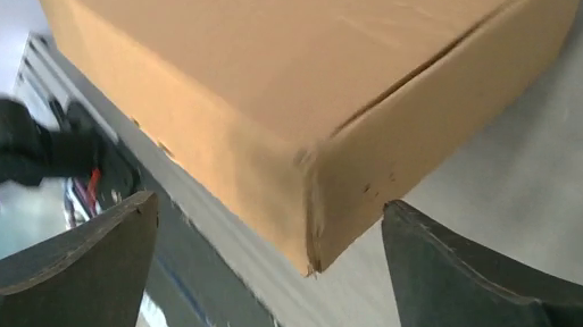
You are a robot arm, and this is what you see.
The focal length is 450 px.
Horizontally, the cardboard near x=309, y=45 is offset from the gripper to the right.
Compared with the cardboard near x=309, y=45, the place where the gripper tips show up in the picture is lower.
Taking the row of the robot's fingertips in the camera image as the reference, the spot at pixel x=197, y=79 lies above it.
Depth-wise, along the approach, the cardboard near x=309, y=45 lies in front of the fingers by 6.0 cm.
